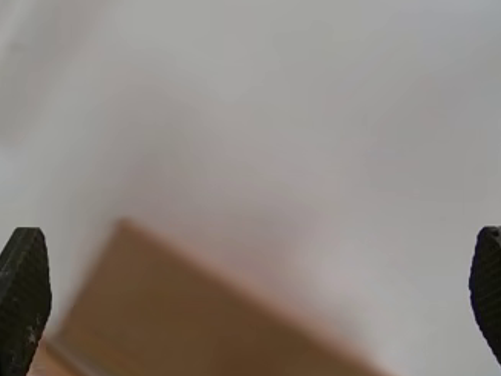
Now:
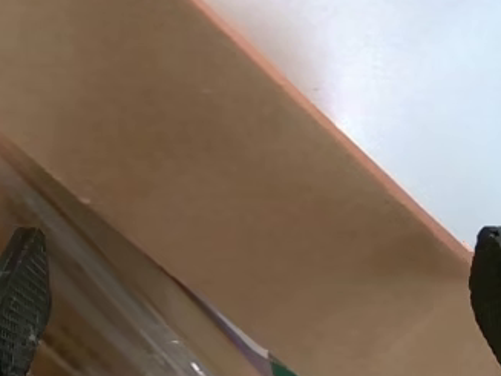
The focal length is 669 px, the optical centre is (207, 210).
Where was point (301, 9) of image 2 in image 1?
[315, 262]
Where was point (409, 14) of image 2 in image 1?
[405, 248]
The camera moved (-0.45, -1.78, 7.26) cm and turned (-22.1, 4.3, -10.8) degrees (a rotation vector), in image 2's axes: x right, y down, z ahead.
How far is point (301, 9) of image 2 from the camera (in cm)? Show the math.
Same point in image 1: (315, 262)
Lens distortion: small
With the camera's turn undone = (315, 262) rotated by (22.1, -4.3, 10.8) degrees = (280, 15)
Shift in x = 280 − 301 = -21 px
Pixels from centre = 280 − 207 = 73 px
Depth = (focal length × move right − pixels from centre × move ahead) ÷ shift = (669 × (-0.45) − 73 × 7.26) ÷ (-21) = (-301.05 − 529.98) ÷ (-21) = -831.03 ÷ (-21) = 39.6 cm
